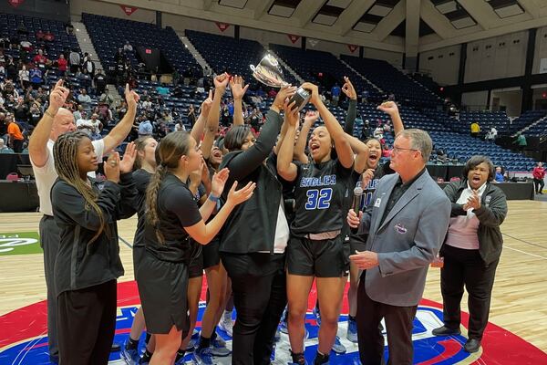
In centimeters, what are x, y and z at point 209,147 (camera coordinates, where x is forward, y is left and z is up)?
(297, 45, 25)

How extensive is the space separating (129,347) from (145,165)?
1257mm

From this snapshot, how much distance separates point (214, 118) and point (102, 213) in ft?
3.79

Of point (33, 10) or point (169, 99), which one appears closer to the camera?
point (169, 99)

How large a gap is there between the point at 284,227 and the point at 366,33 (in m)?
24.9

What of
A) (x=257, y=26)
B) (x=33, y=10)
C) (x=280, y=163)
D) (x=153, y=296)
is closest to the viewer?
(x=153, y=296)

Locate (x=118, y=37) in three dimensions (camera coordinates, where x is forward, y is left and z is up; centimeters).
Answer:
(1758, 645, 603)

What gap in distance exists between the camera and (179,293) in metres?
2.07

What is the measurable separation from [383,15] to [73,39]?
644 inches

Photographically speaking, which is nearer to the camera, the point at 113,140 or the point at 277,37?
the point at 113,140

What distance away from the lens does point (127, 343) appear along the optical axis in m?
2.89

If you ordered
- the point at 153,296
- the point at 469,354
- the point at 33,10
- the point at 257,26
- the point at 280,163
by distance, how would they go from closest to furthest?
1. the point at 153,296
2. the point at 280,163
3. the point at 469,354
4. the point at 33,10
5. the point at 257,26

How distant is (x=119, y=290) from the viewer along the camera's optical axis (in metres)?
4.19

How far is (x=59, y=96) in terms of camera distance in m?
2.30

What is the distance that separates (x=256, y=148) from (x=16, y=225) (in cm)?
616

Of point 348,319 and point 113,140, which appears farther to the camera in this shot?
point 348,319

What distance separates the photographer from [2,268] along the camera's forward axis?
4.70 metres

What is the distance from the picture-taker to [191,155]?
6.88 ft

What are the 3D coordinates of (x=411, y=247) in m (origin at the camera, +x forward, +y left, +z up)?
(2.21, -0.72, -0.34)

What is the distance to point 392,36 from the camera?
84.9 feet

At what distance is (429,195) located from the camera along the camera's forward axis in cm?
221

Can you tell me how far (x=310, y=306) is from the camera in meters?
4.00

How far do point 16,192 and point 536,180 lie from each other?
16.1 meters
